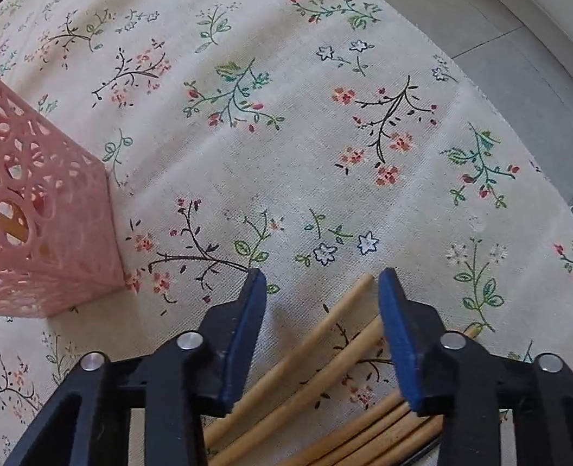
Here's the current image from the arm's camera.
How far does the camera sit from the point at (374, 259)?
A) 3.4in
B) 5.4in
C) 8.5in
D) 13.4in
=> B
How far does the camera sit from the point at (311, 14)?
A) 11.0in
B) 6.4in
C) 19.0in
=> B
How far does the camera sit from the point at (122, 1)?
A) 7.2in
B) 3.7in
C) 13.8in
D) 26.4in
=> A
